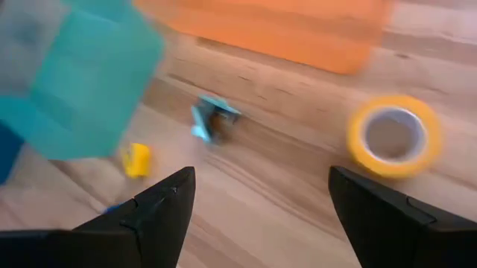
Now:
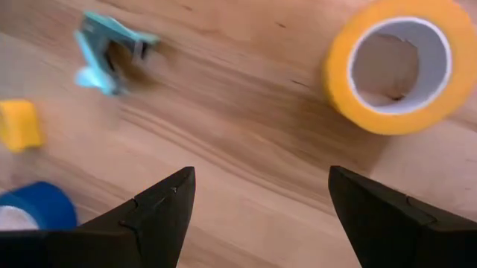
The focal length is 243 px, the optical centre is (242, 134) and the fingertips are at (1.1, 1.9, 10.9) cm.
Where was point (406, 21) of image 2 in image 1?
[398, 110]
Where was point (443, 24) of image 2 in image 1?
[418, 113]
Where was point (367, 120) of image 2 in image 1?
[376, 166]
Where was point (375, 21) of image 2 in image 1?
[377, 108]
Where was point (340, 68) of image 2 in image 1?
[357, 133]
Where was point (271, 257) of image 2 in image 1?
out of view
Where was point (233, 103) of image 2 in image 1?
[285, 156]
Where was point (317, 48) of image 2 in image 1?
[343, 125]
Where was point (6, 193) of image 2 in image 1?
[105, 208]
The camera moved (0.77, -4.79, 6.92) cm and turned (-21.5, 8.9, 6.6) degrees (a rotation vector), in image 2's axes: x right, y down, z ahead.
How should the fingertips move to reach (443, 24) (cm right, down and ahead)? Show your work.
Match in image 1: (418, 113)
Lens distortion: small
With the camera's turn undone = (418, 113) rotated by (21.5, -8.9, -6.6) degrees = (374, 1)
Parallax in x = 374 − 443 = -69 px
Pixels from centre = 374 − 242 = 132 px
Depth = (focal length × move right − pixels from centre × move ahead) / parallax = (243 × 0.77 − 132 × 6.92) / (-69) = (187.11 − 913.44) / (-69) = -726.33 / (-69) = 10.5 cm
Right of the camera = (x − centre x) × depth / focal length = (443 − 242) × 10.5 / 243 = 8.7 cm
Down from the camera = (y − centre y) × depth / focal length = (24 − 134) × 10.5 / 243 = -4.8 cm
Offset = (right, down, depth) − fingertips = (8.7, -4.8, 10.5) − (1.1, 1.9, 10.9) = (7.6, -6.7, -0.4) cm
Would the fingertips close on that exact spot? no
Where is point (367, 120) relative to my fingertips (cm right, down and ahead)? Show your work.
Match in image 1: (376, 166)
Lens distortion: small
With the camera's turn undone = (376, 166) rotated by (21.5, -8.9, -6.6) degrees = (331, 61)
Parallax in y = 61 − 120 = -59 px
Pixels from centre = 61 − 134 = -73 px
Depth = (focal length × move down − pixels from centre × move ahead) / parallax = (243 × (-4.79) − (-73) × 6.92) / (-59) = (-1163.97 − (-505.16)) / (-59) = -658.81 / (-59) = 11.2 cm
Right of the camera = (x − centre x) × depth / focal length = (367 − 242) × 11.2 / 243 = 5.8 cm
Down from the camera = (y − centre y) × depth / focal length = (120 − 134) × 11.2 / 243 = -0.6 cm
Offset = (right, down, depth) − fingertips = (5.8, -0.6, 11.2) − (1.1, 1.9, 10.9) = (4.7, -2.5, 0.3) cm
Would the fingertips close on that exact spot? no
